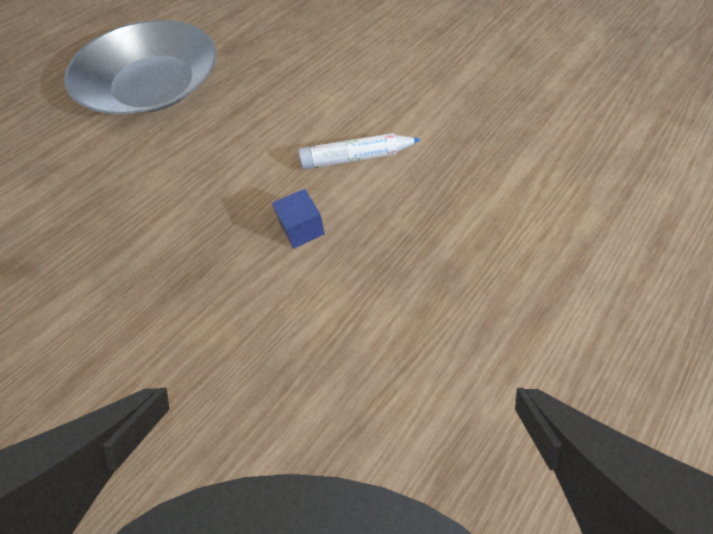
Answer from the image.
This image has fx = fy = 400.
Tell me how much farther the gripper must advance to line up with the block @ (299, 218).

approx. 200 millimetres

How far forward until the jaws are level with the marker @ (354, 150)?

approx. 263 millimetres

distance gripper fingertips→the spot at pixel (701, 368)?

approx. 288 millimetres

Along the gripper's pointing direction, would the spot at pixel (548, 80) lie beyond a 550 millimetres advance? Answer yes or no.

no

